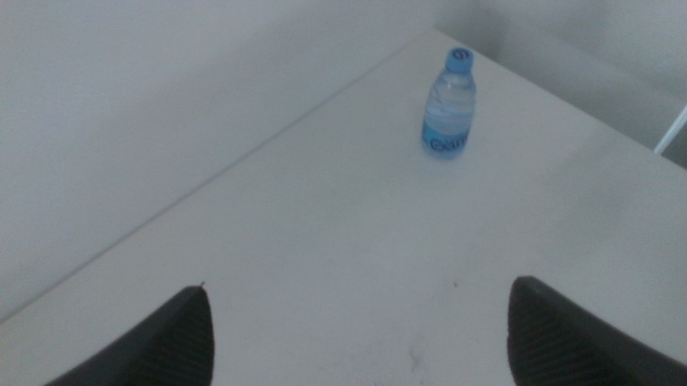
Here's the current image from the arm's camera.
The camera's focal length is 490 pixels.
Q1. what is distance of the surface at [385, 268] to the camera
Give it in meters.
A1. 0.61 meters

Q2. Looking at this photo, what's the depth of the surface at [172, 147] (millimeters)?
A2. 620 millimeters

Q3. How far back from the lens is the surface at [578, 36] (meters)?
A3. 0.82 meters

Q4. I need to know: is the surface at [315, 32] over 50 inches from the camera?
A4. no

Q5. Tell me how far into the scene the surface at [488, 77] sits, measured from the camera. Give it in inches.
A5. 31 inches

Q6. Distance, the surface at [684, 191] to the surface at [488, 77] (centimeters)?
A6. 32 centimeters

